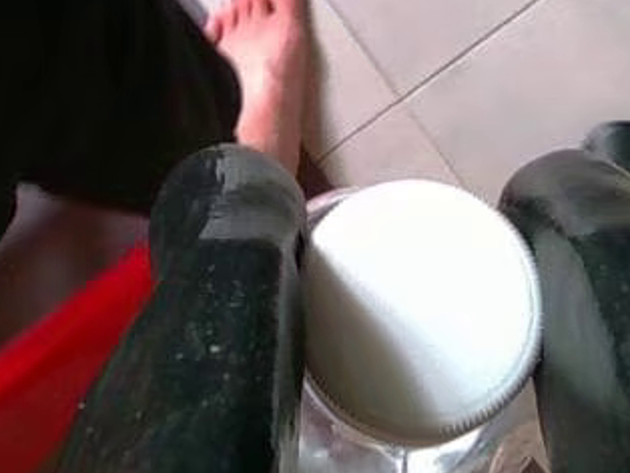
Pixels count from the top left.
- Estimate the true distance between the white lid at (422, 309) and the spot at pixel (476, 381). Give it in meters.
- 0.009 m.
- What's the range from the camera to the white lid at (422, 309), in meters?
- 0.085 m.
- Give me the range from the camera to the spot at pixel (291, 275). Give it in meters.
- 0.073 m.
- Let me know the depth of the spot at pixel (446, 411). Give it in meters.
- 0.080 m.
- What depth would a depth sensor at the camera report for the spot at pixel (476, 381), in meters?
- 0.081 m.
